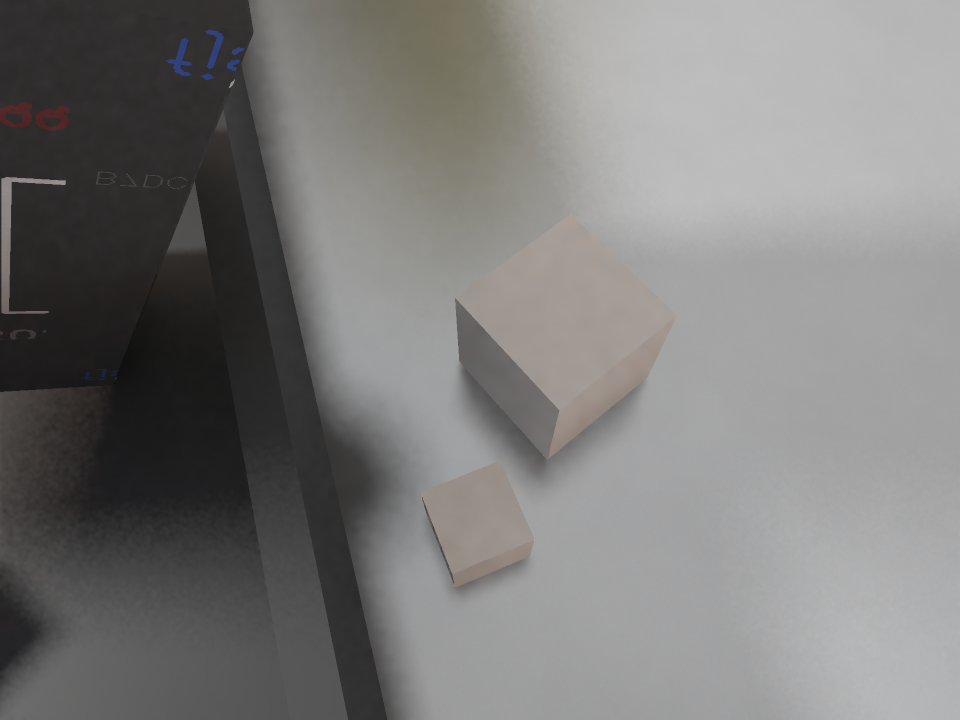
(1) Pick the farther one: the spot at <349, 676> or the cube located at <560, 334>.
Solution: the cube located at <560, 334>
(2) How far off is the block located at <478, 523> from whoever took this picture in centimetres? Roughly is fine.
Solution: 23 cm
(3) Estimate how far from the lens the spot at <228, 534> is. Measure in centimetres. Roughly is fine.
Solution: 26 cm
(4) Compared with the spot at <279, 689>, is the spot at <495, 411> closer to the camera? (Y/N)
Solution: N
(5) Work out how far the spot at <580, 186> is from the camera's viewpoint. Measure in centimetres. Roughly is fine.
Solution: 31 cm
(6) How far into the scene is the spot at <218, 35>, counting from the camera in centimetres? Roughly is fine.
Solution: 12 cm
